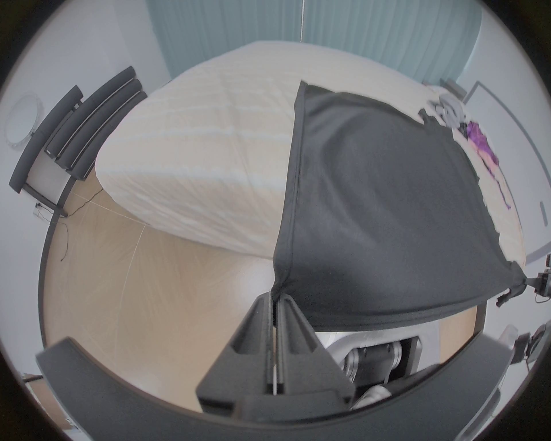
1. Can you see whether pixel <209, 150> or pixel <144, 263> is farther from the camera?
pixel <144, 263>
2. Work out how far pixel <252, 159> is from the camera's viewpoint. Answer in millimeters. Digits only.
187
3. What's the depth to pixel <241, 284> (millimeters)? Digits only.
515
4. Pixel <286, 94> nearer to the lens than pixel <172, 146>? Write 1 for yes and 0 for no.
0
